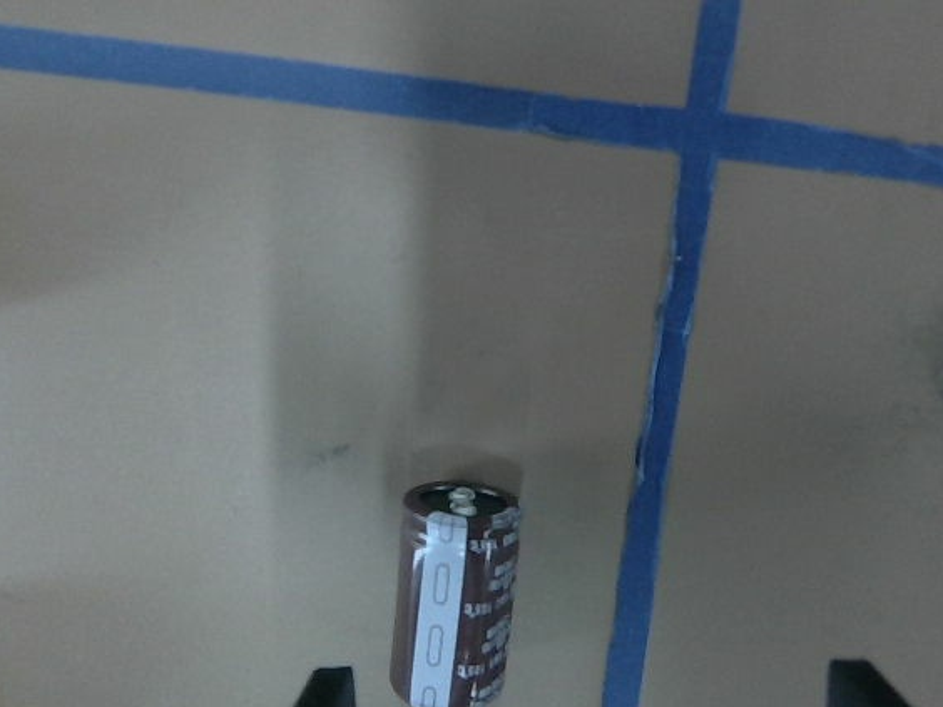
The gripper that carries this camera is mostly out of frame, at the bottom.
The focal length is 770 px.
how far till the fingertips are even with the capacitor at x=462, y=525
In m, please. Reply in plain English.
0.021 metres.

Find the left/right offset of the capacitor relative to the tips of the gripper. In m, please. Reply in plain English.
Estimate: 0.027 metres left.

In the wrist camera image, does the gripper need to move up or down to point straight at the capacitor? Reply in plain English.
Up, toward the capacitor.

